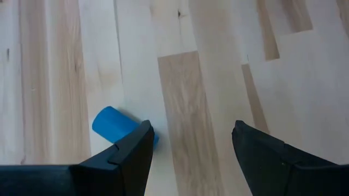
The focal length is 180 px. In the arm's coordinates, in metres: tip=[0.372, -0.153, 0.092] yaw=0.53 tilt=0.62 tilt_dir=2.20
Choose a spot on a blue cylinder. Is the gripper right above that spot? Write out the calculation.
Blue cylinder: pixel (113, 122)
Where the gripper would land: (191, 137)
Error right in the image ≈ -0.074 m
Error up in the image ≈ 0.013 m
Image right, in the arm's axes = (cos(yaw), sin(yaw)) = (cos(0.53), sin(0.53)) = (0.863, 0.506)
Image up, in the arm's axes = (-sin(yaw), cos(yaw)) = (-0.506, 0.863)
Move = error right * image right + error up * image up = -0.074 * (0.863, 0.506) + 0.013 * (-0.506, 0.863) = (-0.070, -0.026) m
Target = tip + move = (0.372, -0.153) + (-0.070, -0.026) = (0.302, -0.179) m
Distance to move = sqrt((-0.070)^2 + (-0.026)^2) = 0.075 m
Lined up (within 0.02 m)? 0.075 >= 0.02, so no
